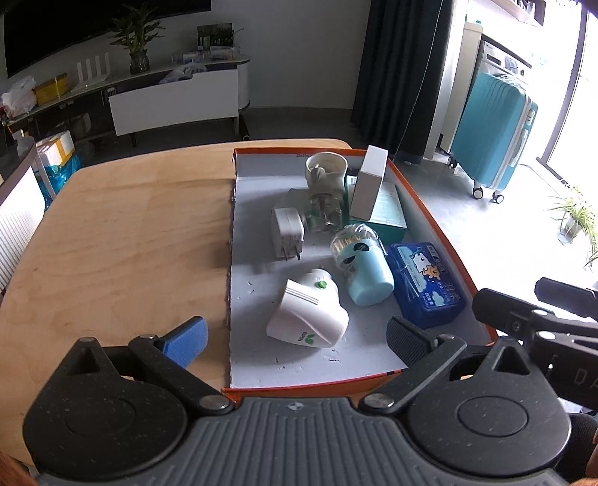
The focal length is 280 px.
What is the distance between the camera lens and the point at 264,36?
116.5cm

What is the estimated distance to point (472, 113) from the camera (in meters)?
1.10

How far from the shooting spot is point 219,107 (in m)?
1.06

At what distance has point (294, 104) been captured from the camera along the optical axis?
152.6cm

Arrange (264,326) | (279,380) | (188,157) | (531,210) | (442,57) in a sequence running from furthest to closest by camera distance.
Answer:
1. (531,210)
2. (442,57)
3. (188,157)
4. (264,326)
5. (279,380)

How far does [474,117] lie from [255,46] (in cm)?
122.4

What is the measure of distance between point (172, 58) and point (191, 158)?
120.6 centimetres

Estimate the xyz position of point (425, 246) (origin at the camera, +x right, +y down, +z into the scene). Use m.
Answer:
(0.135, -0.011, 0.276)

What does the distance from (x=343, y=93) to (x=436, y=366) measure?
1797 mm

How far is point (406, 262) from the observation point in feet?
0.84

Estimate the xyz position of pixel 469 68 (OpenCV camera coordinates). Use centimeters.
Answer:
(95.8, -104.7, 107.1)

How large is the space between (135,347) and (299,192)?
0.914 ft

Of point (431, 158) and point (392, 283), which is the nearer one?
point (392, 283)

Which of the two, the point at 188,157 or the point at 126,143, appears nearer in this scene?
the point at 188,157

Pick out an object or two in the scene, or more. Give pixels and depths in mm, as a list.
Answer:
- white rectangular carton (369, 183): 270 mm
- green button (321, 285): 217 mm
- white round cup (326, 170): 351 mm
- white floor (466, 227): 1004 mm
- flat teal box (389, 215): 309 mm
- light wooden table (123, 239): 296 mm

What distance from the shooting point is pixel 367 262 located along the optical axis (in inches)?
9.60

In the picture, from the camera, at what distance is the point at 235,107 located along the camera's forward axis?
108.8cm

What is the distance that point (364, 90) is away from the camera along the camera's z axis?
1.34 meters
